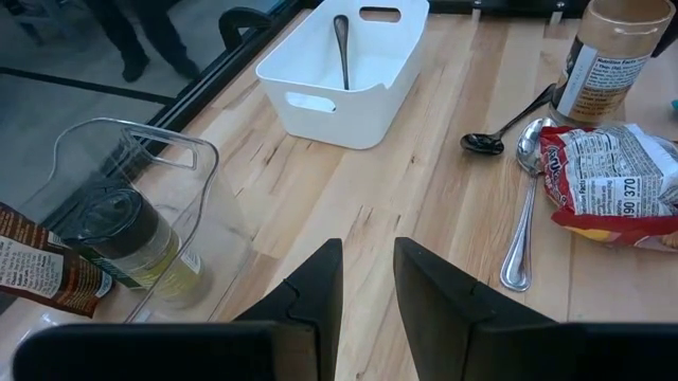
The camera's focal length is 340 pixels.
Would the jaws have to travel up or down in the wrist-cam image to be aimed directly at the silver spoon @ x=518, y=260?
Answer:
Down.
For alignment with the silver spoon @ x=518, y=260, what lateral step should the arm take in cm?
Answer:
Right by 13.0 cm.
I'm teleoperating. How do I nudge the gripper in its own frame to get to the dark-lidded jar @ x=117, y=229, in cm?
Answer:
Left by 15.0 cm, then down by 3.7 cm, then forward by 9.4 cm.
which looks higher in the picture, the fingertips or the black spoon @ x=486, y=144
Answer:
The black spoon @ x=486, y=144.
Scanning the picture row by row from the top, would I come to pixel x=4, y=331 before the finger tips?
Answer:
No.
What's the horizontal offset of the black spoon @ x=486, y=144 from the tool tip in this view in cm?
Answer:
Right by 13.2 cm.
